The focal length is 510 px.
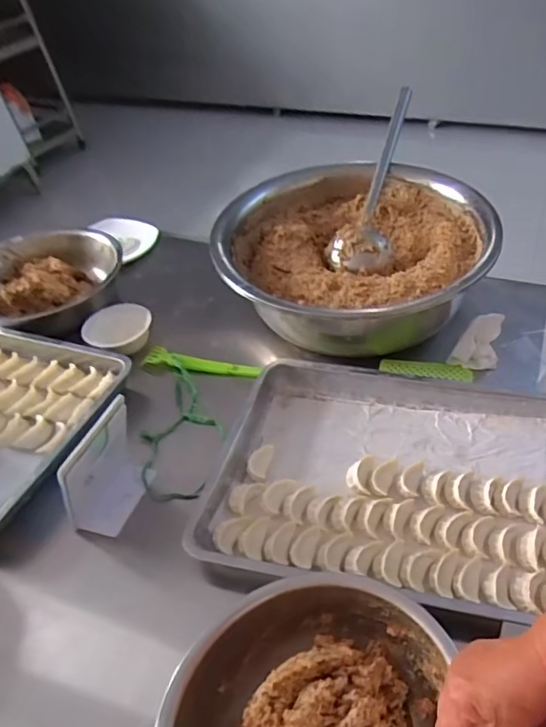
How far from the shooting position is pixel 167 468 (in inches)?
30.85

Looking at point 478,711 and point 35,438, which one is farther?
point 35,438

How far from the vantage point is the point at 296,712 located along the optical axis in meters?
0.425

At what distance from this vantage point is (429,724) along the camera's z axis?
1.437 ft

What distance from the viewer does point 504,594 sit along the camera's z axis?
0.521 m

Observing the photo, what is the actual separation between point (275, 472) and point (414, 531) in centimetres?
21.3

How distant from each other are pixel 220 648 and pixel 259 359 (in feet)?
2.101

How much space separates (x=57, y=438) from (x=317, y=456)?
0.390 m

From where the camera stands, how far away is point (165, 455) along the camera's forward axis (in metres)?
0.799

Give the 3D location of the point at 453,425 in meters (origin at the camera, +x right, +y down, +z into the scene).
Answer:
(0.279, 0.097, 0.744)

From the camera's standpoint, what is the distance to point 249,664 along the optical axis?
0.519 meters

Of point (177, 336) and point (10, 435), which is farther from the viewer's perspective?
point (177, 336)

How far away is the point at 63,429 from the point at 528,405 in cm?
69.9

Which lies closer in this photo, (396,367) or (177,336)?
(396,367)

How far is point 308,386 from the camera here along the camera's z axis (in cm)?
80.0

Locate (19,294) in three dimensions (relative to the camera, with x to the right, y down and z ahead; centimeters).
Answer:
(-43.9, -10.9, 105.8)

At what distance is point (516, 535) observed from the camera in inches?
22.56

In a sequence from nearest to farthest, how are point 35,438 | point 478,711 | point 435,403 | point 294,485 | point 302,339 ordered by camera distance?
point 478,711 → point 294,485 → point 435,403 → point 35,438 → point 302,339

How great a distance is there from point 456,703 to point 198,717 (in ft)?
0.868

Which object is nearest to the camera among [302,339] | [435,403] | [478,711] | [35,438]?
[478,711]

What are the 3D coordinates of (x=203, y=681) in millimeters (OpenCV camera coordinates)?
(-67, 315, 483)

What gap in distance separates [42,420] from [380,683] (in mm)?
637

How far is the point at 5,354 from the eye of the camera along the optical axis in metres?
0.999
